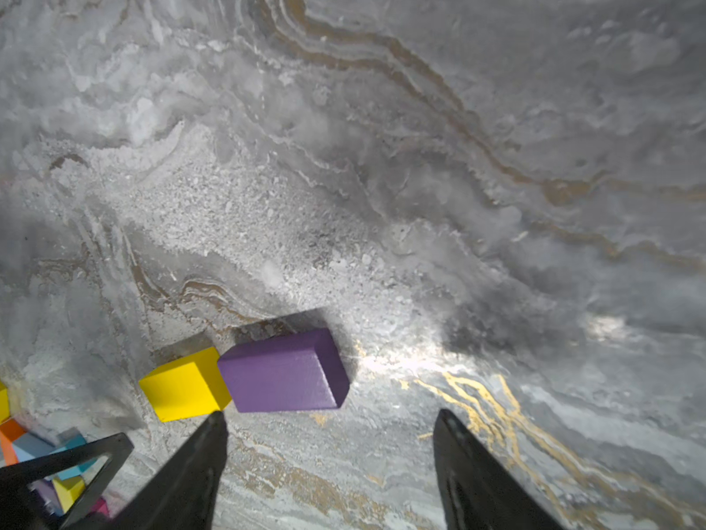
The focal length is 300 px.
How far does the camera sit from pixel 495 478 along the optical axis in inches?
2.74

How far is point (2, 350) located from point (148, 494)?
0.36 m

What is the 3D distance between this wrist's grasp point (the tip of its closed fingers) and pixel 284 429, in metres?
0.09

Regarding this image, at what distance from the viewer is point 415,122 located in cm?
10.4

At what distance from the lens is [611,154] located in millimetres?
91

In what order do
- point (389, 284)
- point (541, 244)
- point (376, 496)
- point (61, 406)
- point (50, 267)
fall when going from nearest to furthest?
point (541, 244), point (389, 284), point (376, 496), point (50, 267), point (61, 406)

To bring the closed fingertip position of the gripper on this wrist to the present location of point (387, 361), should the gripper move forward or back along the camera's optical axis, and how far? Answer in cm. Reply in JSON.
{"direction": "forward", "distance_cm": 3.8}

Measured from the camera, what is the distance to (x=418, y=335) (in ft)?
0.41

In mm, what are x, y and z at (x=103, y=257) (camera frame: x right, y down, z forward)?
(-159, -4, 177)

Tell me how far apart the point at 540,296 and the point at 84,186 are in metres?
0.24

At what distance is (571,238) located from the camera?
10.0 centimetres

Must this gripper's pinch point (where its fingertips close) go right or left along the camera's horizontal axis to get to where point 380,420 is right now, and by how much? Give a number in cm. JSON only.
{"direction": "right", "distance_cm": 1.9}

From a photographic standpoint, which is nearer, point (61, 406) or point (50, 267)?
point (50, 267)

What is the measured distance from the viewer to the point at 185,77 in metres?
0.12

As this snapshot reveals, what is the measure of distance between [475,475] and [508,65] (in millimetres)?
105

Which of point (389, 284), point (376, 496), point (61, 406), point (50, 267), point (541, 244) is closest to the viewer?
point (541, 244)

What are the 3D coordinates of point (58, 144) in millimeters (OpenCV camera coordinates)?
(-176, -67, 162)

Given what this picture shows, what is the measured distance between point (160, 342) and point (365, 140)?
0.17 meters

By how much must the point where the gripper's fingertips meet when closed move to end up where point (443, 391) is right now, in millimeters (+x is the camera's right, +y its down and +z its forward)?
(44, 1, 34)

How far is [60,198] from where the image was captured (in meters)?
0.17

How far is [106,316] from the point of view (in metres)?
0.19

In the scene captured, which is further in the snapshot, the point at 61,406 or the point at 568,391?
the point at 61,406

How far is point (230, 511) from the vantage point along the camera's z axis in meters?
0.21

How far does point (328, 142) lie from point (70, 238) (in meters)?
0.19

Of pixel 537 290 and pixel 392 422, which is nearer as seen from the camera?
pixel 537 290

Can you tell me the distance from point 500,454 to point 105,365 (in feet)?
0.86

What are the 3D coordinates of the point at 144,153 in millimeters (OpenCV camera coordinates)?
(-108, -54, 144)
